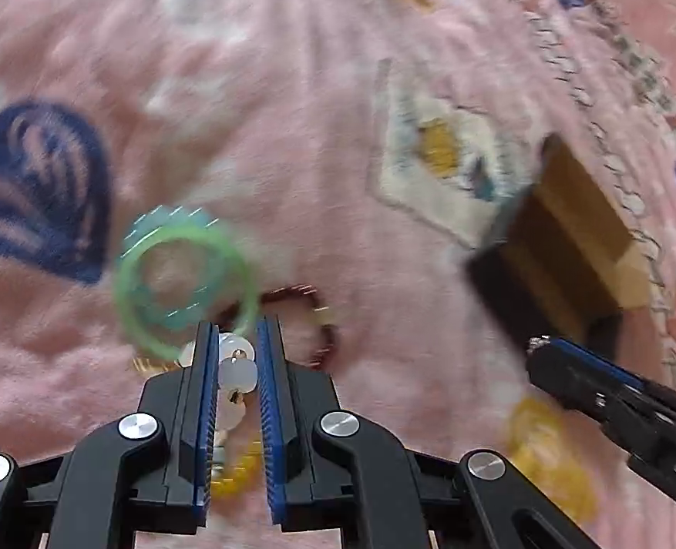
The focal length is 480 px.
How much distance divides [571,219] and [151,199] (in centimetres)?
38.5

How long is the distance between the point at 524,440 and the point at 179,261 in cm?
25.8

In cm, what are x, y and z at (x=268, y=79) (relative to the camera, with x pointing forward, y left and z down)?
(32.0, 4.7, -14.1)

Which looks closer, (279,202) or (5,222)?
(5,222)

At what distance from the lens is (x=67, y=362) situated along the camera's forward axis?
0.649 ft

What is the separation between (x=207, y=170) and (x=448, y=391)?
0.203 meters

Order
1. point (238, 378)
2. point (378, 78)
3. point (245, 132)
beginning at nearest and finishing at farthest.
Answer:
point (238, 378) → point (245, 132) → point (378, 78)

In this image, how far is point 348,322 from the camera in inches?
10.90

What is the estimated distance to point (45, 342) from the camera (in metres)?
0.195

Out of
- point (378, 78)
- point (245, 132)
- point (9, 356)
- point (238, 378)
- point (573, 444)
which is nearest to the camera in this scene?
point (238, 378)

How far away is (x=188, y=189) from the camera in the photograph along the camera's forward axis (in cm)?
26.4

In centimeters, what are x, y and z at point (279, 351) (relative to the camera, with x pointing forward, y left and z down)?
(10.6, 1.3, 1.7)

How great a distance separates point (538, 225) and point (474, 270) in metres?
0.104

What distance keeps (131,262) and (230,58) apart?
176mm

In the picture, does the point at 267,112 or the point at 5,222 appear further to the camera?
the point at 267,112

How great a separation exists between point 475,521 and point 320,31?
16.12 inches

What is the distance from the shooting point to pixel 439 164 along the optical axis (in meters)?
0.383

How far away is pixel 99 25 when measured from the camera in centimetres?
27.5

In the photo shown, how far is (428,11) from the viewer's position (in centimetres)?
52.4

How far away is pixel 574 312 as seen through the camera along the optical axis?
398 millimetres

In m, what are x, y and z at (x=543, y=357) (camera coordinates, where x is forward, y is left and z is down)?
(0.186, -0.088, 0.036)

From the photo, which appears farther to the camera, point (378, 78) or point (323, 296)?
point (378, 78)

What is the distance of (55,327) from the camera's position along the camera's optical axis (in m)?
0.201
